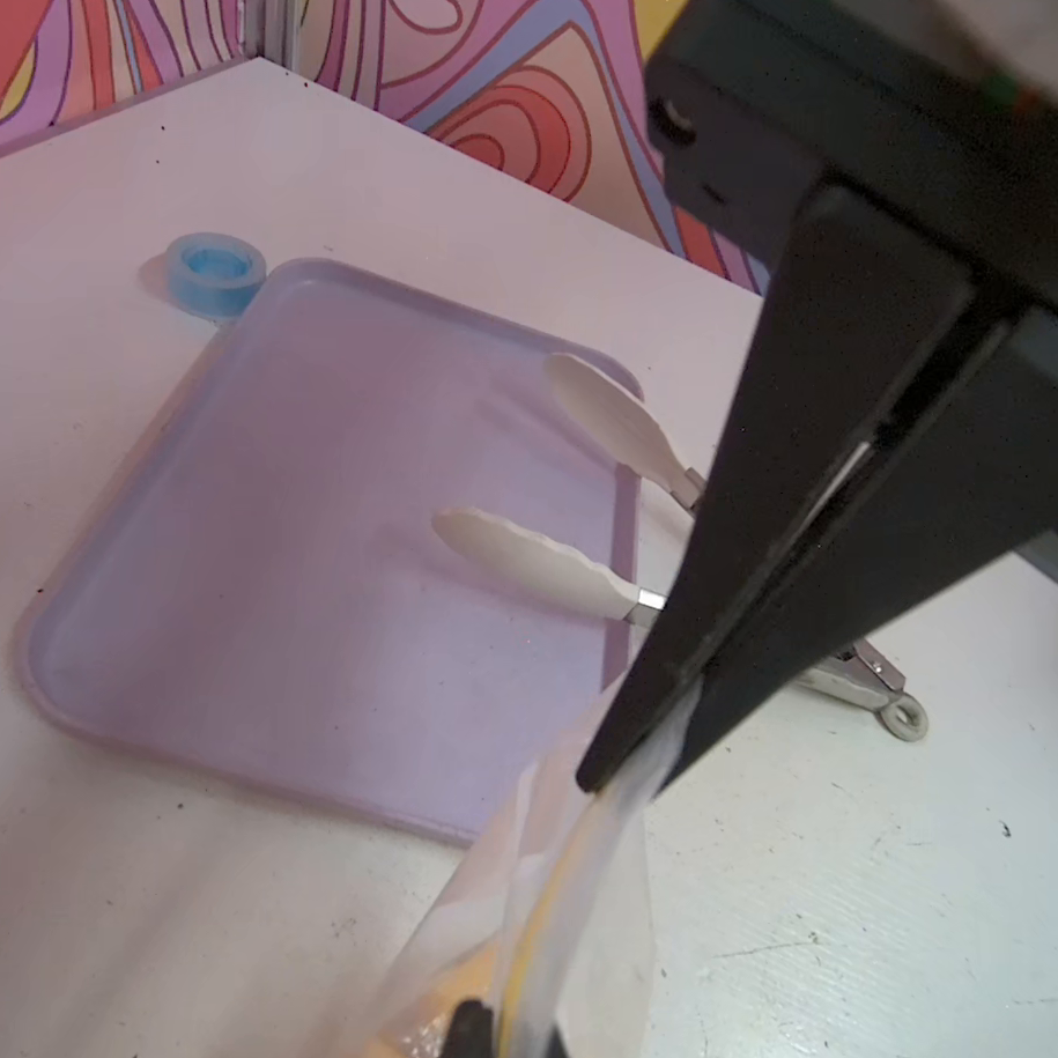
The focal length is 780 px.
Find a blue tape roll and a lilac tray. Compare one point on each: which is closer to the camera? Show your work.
Blue tape roll: at (220, 272), depth: about 43.4 cm
Lilac tray: at (266, 634), depth: about 30.9 cm
Compare the depths: 30.9 < 43.4
Closer: lilac tray
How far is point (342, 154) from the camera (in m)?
0.582
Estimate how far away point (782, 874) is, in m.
0.305
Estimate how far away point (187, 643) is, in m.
0.297
